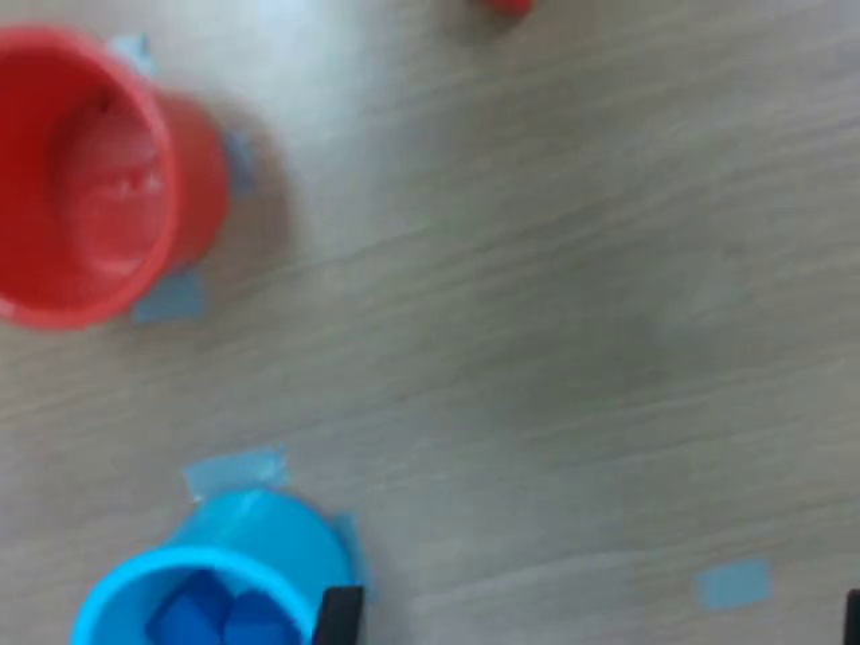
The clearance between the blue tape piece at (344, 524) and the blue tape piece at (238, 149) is 14.5 cm.
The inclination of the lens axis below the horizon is 77°.
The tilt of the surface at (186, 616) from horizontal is 11°.
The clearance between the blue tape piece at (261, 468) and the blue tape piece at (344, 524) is 2.5 cm.
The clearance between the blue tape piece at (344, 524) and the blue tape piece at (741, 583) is 14.1 cm.
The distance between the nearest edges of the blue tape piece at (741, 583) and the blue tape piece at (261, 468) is 18.2 cm.
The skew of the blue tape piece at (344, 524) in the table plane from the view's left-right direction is 71°.
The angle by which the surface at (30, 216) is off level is 77°.
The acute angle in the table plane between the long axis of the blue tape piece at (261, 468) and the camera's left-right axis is 11°.
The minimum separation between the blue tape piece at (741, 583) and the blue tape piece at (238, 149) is 25.0 cm.
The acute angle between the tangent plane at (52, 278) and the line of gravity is 1°.
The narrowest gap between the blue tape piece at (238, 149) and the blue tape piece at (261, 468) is 11.0 cm.
